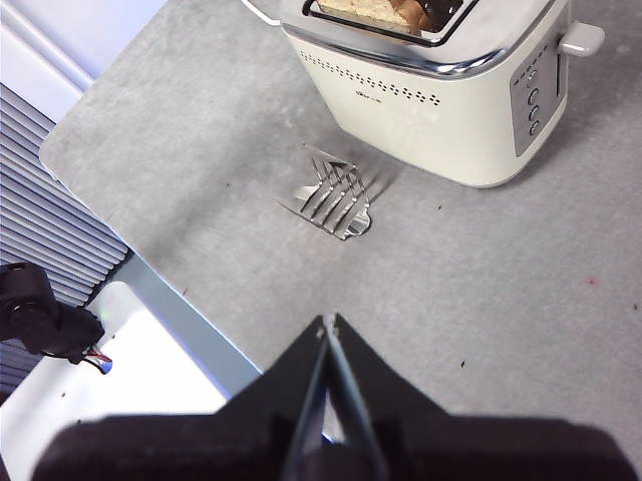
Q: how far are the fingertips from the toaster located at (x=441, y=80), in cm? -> Around 27.4 cm.
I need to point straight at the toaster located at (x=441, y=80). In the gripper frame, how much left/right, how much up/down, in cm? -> Right by 8.4 cm and up by 6.0 cm.
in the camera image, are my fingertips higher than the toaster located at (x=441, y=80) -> No.
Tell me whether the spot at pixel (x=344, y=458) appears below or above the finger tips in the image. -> Below.
